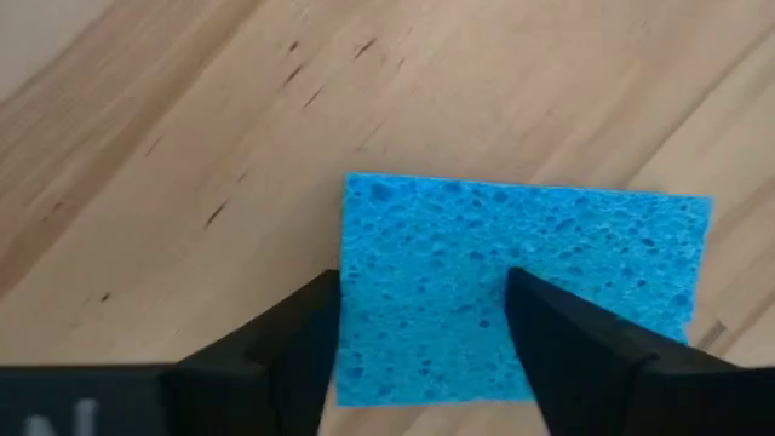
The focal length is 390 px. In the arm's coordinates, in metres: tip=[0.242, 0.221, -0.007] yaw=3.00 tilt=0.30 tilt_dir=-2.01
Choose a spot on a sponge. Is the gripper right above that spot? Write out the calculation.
Sponge: pixel (436, 291)
Where the gripper would land: (427, 290)
Gap right in the image ≈ 0.001 m
Gap up in the image ≈ 0.000 m
Image right, in the arm's axes = (cos(yaw), sin(yaw)) = (cos(3.00), sin(3.00)) = (-0.990, 0.141)
Image up, in the arm's axes = (-sin(yaw), cos(yaw)) = (-0.141, -0.990)
Move = gap right × image right + gap up × image up = 0.001 × (-0.990, 0.141) + 0.000 × (-0.141, -0.990) = (-0.001, 0.000) m
Goal = tip + move = (0.242, 0.221) + (-0.001, 0.000) = (0.241, 0.221) m
Distance to move = √((-0.001)² + 0.000²) = 0.001 m
Lined up (within 0.02 m)? 0.001 < 0.02, so yes
